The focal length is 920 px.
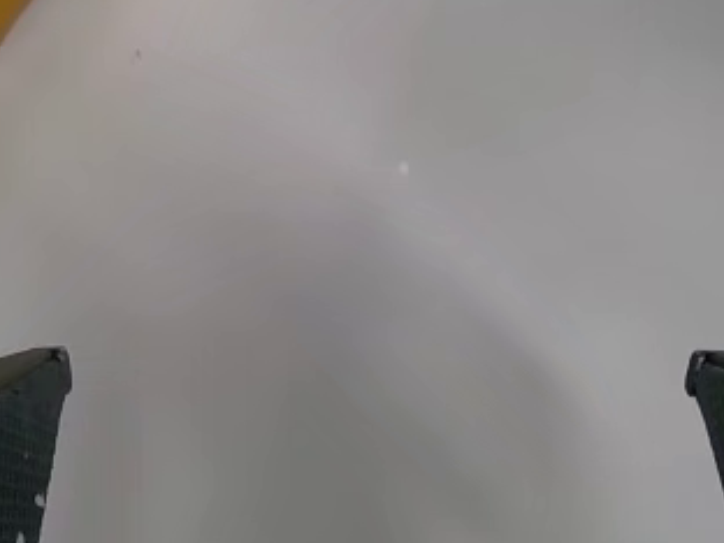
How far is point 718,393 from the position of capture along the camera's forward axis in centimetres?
10.1

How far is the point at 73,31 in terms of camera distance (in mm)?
213

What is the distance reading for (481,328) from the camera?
0.180m

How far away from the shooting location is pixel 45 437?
0.094 meters

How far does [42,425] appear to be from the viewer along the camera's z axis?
93 millimetres

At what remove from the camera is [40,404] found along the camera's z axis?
9.2 cm

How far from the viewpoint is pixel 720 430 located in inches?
3.95

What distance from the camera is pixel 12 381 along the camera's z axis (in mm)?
85

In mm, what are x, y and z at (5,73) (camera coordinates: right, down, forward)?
(-82, -46, 208)

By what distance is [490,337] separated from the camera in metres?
0.179
